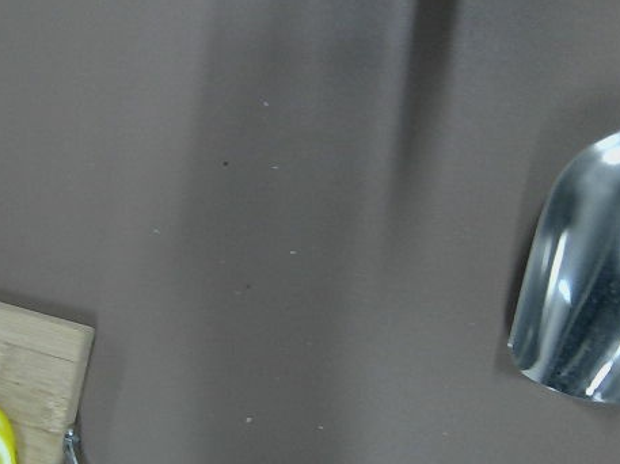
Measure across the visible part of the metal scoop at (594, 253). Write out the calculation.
True size ~ 13.6 cm
Edge pixels: (594, 144), (594, 400)
Apparent size = 400 - 144 = 256 px
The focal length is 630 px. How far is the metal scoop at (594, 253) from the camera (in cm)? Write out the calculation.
Distance from the camera = focal length * true size / apparent size = 630 * 13.6 / 256 = 33.5 cm
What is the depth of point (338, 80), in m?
0.378
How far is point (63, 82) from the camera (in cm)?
40.6
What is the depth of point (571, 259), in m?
0.329
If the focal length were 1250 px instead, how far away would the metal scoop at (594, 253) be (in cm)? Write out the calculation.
Distance from the camera = focal length * true size / apparent size = 1250 * 13.6 / 256 = 66.4 cm
